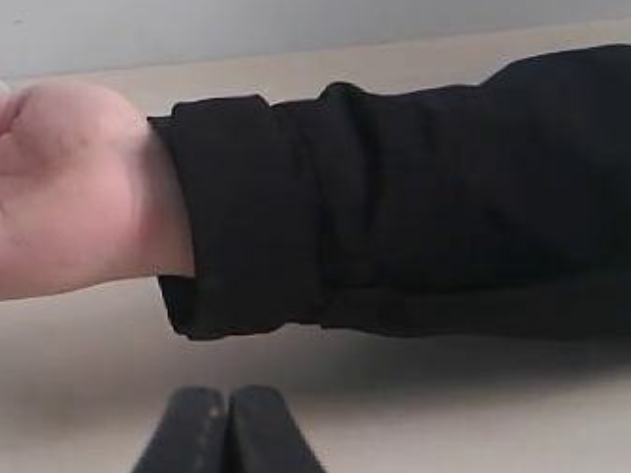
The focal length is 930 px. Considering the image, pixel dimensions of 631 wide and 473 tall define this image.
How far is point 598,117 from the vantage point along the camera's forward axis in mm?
318

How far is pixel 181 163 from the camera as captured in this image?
28.6 cm

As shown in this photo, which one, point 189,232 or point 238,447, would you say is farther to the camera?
point 189,232

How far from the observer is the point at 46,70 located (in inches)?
25.74

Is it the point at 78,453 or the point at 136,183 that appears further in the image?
the point at 78,453

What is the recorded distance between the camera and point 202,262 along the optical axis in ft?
0.939

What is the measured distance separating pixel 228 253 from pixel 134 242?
0.030 m

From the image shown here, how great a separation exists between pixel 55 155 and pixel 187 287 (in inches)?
2.49

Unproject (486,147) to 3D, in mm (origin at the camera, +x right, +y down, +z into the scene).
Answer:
(55, -29, 309)

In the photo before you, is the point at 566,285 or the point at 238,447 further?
the point at 566,285

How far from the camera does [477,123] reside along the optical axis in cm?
31.3

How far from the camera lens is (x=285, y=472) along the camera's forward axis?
94 millimetres

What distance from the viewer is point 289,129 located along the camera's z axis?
30.1 cm

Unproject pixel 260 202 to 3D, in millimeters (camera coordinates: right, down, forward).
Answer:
(-17, -11, 288)

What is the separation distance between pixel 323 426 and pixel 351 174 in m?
0.118

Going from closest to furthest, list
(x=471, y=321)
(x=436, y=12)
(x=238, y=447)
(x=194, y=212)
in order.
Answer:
(x=238, y=447) → (x=194, y=212) → (x=471, y=321) → (x=436, y=12)

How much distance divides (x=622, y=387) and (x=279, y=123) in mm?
183

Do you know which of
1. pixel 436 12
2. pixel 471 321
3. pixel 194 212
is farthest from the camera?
pixel 436 12

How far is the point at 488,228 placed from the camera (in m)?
0.306

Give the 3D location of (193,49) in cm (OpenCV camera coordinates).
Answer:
(-8.8, -13.5, 66.0)

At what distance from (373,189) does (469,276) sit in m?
0.043

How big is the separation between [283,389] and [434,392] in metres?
0.060

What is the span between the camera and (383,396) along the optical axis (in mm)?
382
